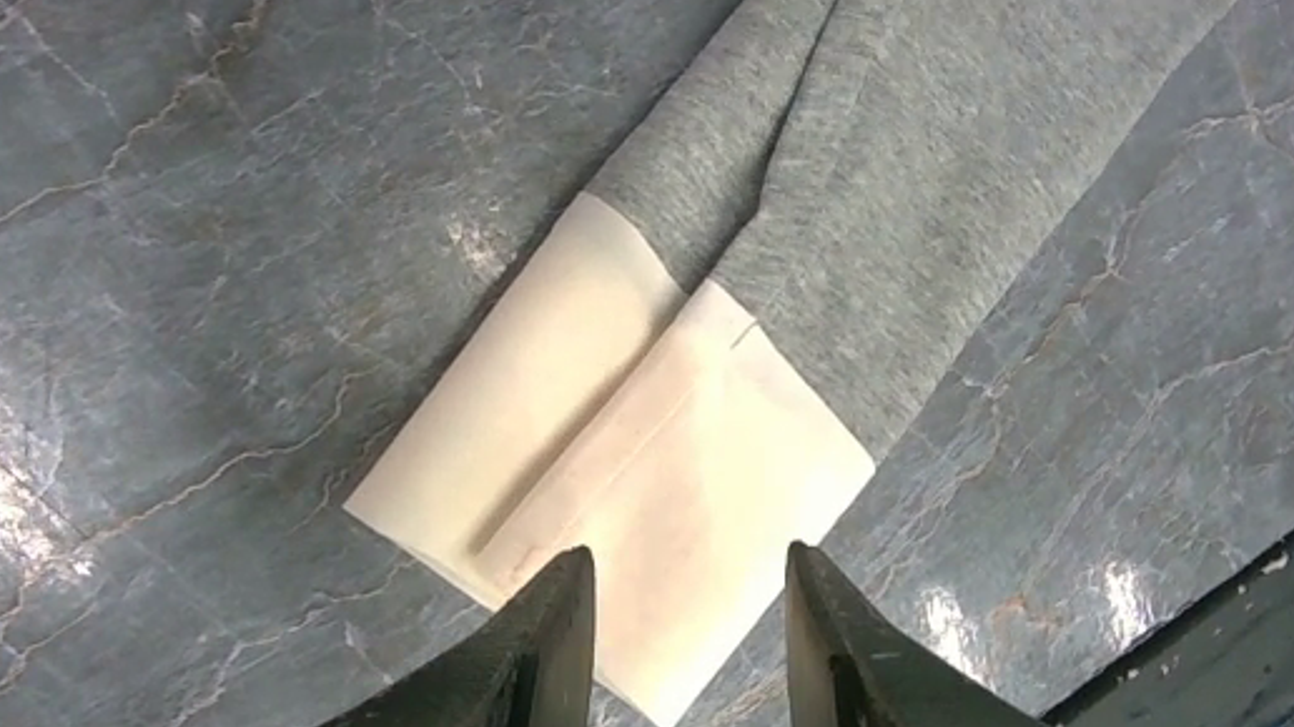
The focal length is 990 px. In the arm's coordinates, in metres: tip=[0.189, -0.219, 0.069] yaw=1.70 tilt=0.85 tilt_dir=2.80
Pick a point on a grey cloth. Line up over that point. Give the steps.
Grey cloth: pixel (904, 106)
Spot straight below the gripper: (570, 512)
Offset right in the image ≈ 0.076 m
Offset up in the image ≈ 0.083 m
Image right, in the arm's axes = (cos(yaw), sin(yaw)) = (cos(1.70), sin(1.70)) = (-0.129, 0.992)
Image up, in the arm's axes = (-sin(yaw), cos(yaw)) = (-0.992, -0.129)
Move = offset right × image right + offset up × image up = 0.076 × (-0.129, 0.992) + 0.083 × (-0.992, -0.129) = (-0.092, 0.065) m
New position = tip + move = (0.189, -0.219) + (-0.092, 0.065) = (0.097, -0.154) m
Length of the move = √((-0.092)² + 0.065²) = 0.113 m
Lined up already (within 0.02 m)? 0.113 ≥ 0.02, so no
